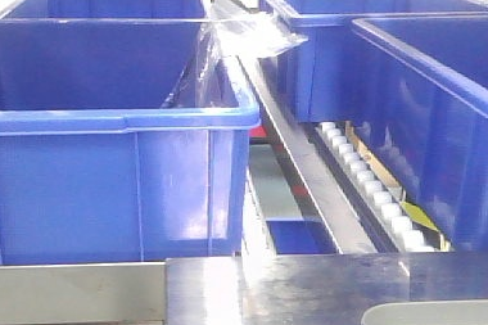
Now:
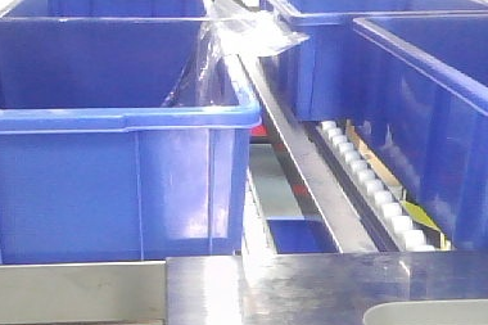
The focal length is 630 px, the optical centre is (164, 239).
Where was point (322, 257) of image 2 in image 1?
[322, 258]
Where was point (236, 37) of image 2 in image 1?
[236, 39]
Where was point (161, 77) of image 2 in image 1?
[160, 78]
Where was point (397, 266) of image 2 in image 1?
[396, 267]
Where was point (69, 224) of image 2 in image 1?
[69, 225]
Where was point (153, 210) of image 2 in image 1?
[153, 210]
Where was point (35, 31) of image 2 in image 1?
[35, 32]
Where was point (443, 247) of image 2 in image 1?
[443, 248]
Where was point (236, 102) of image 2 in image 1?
[236, 103]
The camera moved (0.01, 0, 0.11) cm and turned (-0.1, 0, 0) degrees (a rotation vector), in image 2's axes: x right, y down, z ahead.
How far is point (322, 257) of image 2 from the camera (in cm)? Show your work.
In image 1: (322, 258)
Lens distortion: small
Corrected for the turn = (322, 258) rotated by (0.1, 0, 0) degrees = (322, 257)
Shift in x = 322 − 322 = 0 px, too small to triangulate
Depth ≈ 56.5 cm
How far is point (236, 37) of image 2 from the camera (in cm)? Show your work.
In image 1: (236, 39)
Lens distortion: small
Corrected for the turn = (236, 39) rotated by (0.1, 0, 0) degrees = (236, 38)
Shift in y = 38 − 37 = 1 px, too small to triangulate
Depth ≈ 77.2 cm
